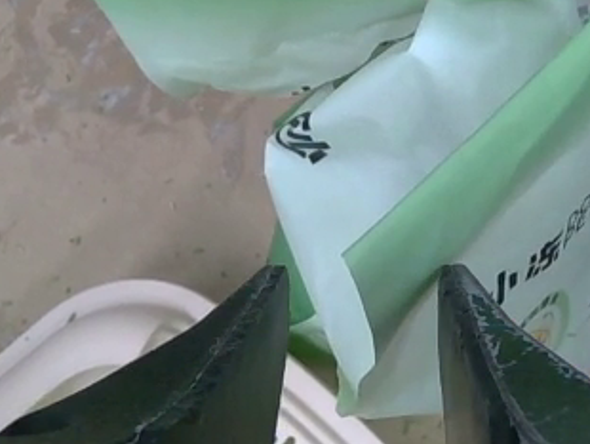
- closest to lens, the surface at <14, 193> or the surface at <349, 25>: The surface at <349, 25>
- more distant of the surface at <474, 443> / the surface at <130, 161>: The surface at <130, 161>
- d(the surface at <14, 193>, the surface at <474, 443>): 43.9 cm
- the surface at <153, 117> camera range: 46.9 cm
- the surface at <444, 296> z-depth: 13.0 cm
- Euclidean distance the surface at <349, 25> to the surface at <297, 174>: 5.1 cm
